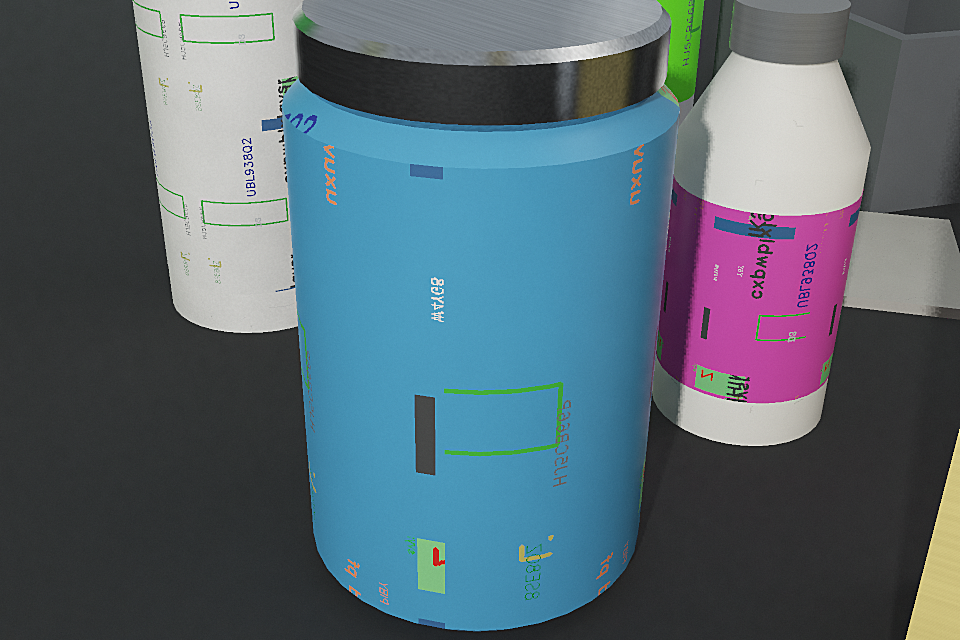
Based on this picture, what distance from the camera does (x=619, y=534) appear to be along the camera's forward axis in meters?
0.27

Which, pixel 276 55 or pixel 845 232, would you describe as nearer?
pixel 845 232

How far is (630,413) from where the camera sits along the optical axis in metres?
0.25

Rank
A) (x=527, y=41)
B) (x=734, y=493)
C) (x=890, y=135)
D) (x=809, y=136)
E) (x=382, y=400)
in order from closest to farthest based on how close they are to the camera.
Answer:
(x=527, y=41), (x=382, y=400), (x=809, y=136), (x=734, y=493), (x=890, y=135)

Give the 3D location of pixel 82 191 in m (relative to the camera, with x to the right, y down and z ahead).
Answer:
(-0.176, -0.057, 0.502)

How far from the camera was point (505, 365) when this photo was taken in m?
0.23

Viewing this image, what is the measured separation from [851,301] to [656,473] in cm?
13.3

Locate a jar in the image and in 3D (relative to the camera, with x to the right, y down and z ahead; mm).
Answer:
[478, 294], at (0, -5, 218)

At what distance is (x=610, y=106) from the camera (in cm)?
21.2

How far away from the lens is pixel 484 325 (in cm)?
22.1

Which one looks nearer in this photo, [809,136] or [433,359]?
[433,359]

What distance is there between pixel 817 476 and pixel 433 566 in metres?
0.13

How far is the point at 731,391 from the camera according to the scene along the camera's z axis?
0.33 meters

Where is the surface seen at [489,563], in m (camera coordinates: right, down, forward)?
(0.002, 0.054, 0.250)

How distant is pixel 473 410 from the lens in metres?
0.23

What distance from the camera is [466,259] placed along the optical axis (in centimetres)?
21.5

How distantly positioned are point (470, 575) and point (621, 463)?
0.138 feet

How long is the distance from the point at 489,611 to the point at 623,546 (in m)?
0.04
